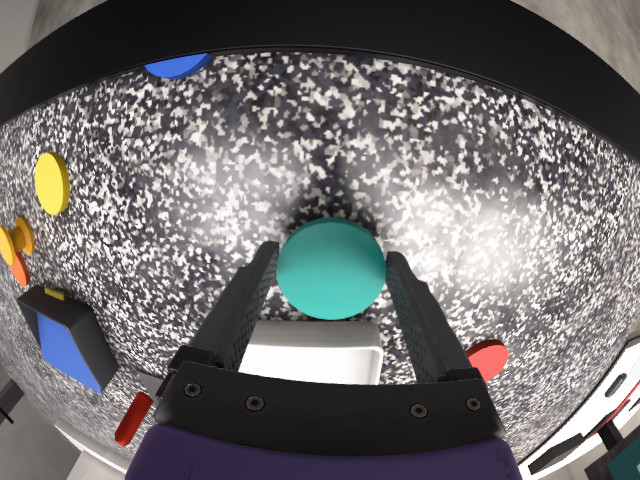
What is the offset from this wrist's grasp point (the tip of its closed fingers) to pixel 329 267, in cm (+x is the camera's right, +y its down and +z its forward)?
(-0.2, 0.5, -0.8)

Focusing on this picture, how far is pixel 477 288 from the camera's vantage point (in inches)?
8.01

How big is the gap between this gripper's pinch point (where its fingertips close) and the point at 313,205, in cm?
4.1

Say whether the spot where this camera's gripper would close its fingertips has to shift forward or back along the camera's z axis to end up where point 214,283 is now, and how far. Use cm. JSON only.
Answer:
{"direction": "forward", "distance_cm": 4.4}

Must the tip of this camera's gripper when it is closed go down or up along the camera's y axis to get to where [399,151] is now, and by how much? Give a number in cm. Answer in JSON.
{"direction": "up", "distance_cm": 7.1}

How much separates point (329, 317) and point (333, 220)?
0.217 ft

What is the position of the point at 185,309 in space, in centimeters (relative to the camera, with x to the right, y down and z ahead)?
(-12.8, 6.6, 22.5)

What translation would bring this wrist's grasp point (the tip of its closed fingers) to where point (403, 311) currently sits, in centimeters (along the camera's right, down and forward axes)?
(3.1, 2.2, -4.9)

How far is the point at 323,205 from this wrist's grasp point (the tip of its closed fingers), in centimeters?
3.9

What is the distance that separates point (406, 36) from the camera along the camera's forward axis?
5.00 inches

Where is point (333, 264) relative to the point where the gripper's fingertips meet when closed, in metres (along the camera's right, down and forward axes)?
(0.000, 0.003, -0.009)

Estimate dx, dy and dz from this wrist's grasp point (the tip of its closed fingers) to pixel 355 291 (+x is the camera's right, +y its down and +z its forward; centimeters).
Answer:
(1.4, 2.1, -0.3)

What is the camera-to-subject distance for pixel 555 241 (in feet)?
0.60

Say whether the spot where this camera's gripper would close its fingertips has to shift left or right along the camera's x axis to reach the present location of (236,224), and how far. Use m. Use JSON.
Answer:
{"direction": "left", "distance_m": 0.070}

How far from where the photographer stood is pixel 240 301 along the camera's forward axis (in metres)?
0.10

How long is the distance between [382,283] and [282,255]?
0.06 meters

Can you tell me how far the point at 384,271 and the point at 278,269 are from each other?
65 millimetres

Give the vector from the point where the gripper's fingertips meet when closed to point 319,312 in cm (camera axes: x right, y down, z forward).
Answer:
(-0.8, 3.6, 0.4)

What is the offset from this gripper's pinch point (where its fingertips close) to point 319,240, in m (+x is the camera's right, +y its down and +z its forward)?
(-0.008, -0.011, -0.015)

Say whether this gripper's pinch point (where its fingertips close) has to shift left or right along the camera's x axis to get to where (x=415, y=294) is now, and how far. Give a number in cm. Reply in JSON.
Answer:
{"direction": "right", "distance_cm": 3.6}
